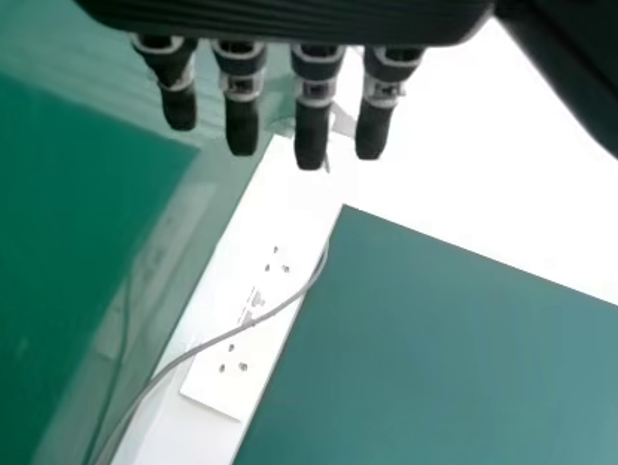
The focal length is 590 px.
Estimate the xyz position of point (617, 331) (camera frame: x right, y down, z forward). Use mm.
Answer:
(366, 124, 643)

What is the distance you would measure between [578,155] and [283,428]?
1.656 ft

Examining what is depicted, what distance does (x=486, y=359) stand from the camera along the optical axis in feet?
2.035

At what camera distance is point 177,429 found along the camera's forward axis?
22.08 inches

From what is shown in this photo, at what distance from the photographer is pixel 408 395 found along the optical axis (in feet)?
1.970

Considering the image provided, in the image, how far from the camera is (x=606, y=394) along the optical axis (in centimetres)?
61.7

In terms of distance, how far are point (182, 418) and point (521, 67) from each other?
634 millimetres

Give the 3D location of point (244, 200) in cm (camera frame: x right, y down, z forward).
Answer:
(-7.0, -3.5, 63.8)

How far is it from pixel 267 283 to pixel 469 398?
0.249 m

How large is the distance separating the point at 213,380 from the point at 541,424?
1.162 feet

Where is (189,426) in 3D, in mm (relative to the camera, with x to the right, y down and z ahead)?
(-117, 196, 564)

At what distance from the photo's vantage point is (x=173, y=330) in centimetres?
57.3

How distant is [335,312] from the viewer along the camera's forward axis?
623 millimetres

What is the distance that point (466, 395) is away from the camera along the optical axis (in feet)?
1.986

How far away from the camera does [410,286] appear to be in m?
0.641

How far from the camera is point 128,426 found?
52.5 cm

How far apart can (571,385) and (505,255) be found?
0.551 feet

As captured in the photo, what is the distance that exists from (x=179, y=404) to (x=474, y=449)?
1.009 feet
